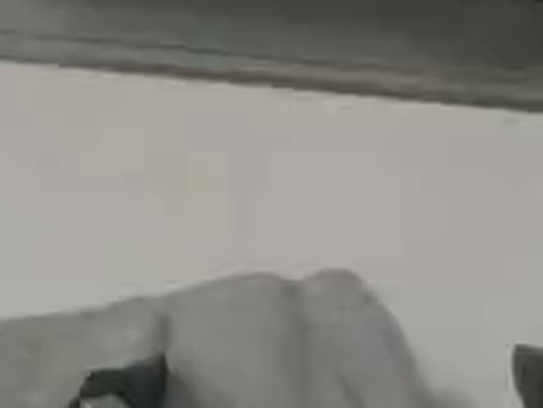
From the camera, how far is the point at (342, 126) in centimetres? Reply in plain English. Around 34.0 cm.
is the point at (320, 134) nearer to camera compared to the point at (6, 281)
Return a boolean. False
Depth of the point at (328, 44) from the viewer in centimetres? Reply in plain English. It's roughly 127.7 cm from the lens.
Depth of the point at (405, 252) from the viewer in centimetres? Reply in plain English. 27.7 cm, roughly.
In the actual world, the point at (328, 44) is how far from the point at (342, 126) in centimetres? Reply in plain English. approx 96.0 cm
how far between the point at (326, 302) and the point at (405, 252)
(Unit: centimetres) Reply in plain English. It's about 3.8 cm.
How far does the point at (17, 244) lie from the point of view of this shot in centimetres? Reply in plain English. Roughly 26.5 cm from the viewpoint.
